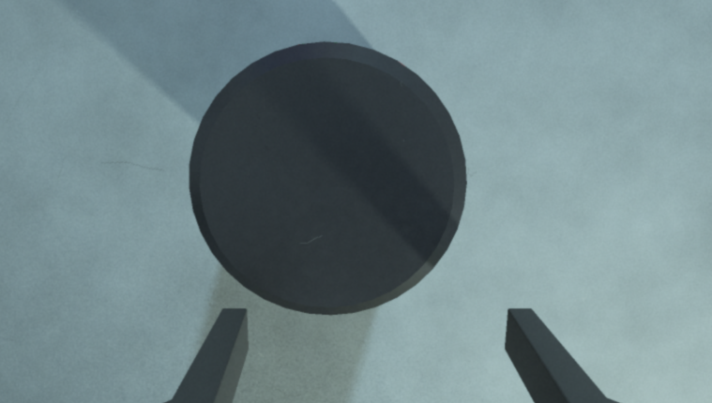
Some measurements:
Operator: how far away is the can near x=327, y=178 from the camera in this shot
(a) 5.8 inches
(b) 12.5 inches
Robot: (a)
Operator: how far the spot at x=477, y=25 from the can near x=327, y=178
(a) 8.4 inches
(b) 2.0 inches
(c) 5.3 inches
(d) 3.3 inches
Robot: (c)
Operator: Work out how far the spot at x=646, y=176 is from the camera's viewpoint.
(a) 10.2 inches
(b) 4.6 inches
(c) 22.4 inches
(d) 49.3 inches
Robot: (a)
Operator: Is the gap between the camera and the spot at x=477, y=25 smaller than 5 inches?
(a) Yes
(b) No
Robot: (b)
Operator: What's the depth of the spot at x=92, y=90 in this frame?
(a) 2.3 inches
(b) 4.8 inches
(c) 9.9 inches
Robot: (c)
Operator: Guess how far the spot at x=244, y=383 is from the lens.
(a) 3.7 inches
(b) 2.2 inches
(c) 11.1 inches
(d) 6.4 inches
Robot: (c)
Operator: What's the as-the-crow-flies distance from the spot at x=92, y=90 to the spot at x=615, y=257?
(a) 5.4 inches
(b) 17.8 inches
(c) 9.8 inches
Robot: (c)
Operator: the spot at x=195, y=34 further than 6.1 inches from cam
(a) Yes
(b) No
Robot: (a)
